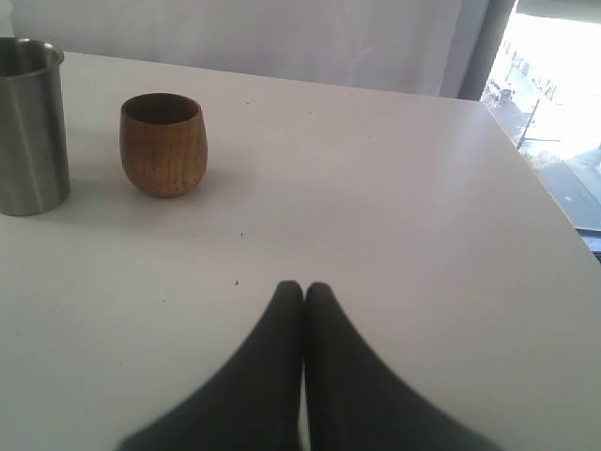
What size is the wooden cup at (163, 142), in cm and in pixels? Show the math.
True size ≈ 10.5 cm
Endpoints: (163, 93), (163, 196)
Size in the image = 196 - 93 = 103 px
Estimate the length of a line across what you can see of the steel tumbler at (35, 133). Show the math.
True size ≈ 14.5 cm
Endpoints: (35, 40), (35, 213)
Size in the image = 213 - 40 = 173 px
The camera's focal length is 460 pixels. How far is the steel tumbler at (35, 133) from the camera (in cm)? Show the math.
Distance from the camera = focal length * true size / size in the image = 460 * 14.5 / 173 = 38.6 cm
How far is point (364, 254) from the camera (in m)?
0.418
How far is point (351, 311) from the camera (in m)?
0.359
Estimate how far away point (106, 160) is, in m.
0.497
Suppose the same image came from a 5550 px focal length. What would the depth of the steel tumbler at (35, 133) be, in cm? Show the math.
Distance from the camera = focal length * true size / size in the image = 5550 * 14.5 / 173 = 465.2 cm
